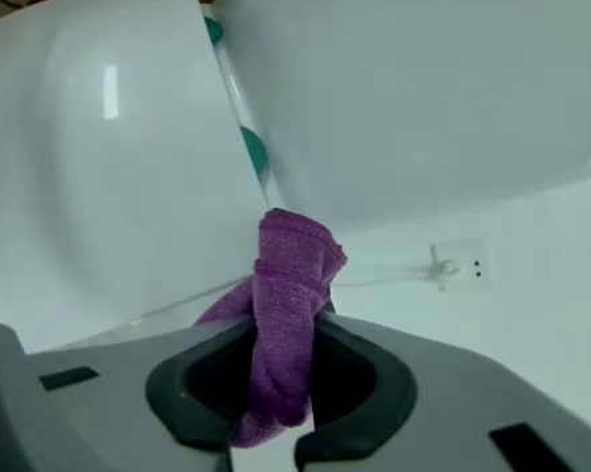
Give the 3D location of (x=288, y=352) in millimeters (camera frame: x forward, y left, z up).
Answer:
(81, 3, -50)

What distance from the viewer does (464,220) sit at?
22.8cm

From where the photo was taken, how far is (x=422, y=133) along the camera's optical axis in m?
0.17

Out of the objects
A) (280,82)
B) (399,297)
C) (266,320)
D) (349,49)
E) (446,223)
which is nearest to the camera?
(266,320)

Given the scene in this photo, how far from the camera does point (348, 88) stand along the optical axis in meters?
0.16

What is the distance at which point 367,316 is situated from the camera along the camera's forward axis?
1.140 feet

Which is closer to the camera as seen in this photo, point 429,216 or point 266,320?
point 266,320

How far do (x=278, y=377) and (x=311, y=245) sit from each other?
2.49 inches

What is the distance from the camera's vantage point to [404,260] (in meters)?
0.30

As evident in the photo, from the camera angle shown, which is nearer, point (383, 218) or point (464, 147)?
point (464, 147)

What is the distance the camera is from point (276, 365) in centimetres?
7.8

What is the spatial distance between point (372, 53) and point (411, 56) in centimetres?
3.6

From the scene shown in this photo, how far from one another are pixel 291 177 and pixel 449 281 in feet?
0.92

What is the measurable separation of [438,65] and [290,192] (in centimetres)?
21.0

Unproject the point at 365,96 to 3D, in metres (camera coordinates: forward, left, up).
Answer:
(0.159, -0.069, 0.132)

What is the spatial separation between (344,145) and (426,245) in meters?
0.20

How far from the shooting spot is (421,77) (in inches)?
5.33

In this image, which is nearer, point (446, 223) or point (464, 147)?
point (464, 147)

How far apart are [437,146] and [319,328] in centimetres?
21.2

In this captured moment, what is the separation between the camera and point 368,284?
1.071ft

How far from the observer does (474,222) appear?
0.22 metres

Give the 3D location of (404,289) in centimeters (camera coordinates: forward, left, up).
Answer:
(31.4, -18.2, -9.3)

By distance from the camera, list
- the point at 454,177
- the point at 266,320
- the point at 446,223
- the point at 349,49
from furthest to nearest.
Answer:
1. the point at 446,223
2. the point at 454,177
3. the point at 349,49
4. the point at 266,320
